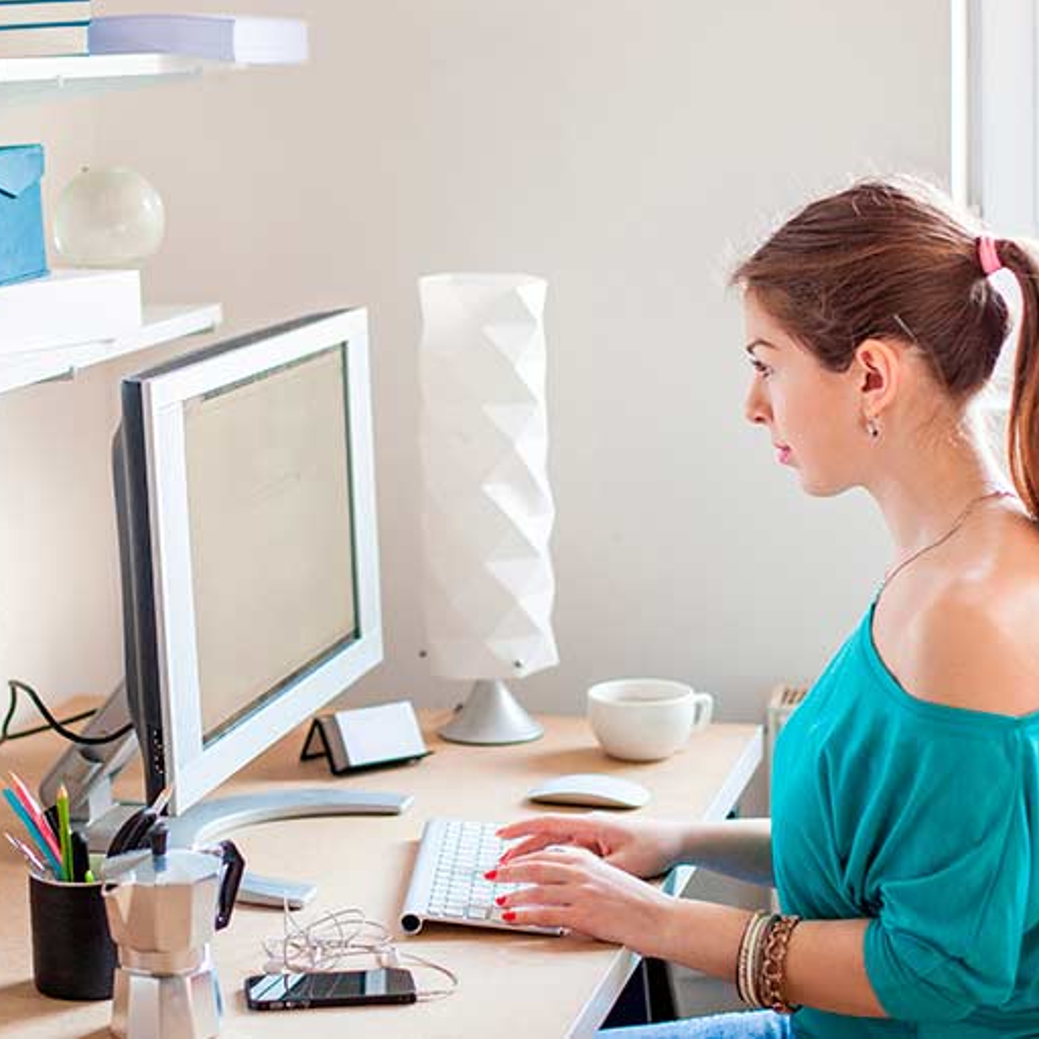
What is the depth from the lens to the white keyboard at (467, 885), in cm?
184.9
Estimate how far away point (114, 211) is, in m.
2.186
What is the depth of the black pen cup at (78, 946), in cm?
165.3
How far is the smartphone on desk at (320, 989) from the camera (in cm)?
163.9
